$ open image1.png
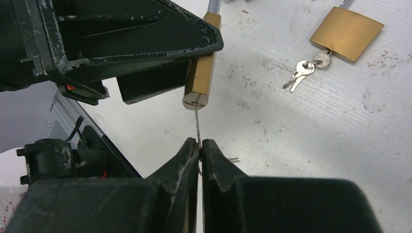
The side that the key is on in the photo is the right.
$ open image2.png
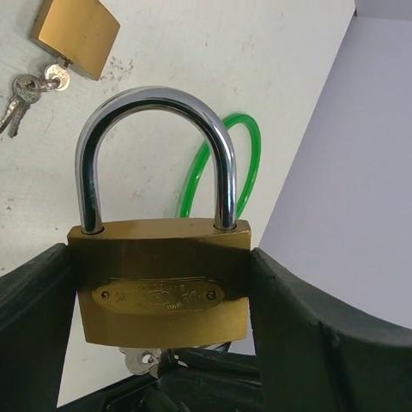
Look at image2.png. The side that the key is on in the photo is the left.
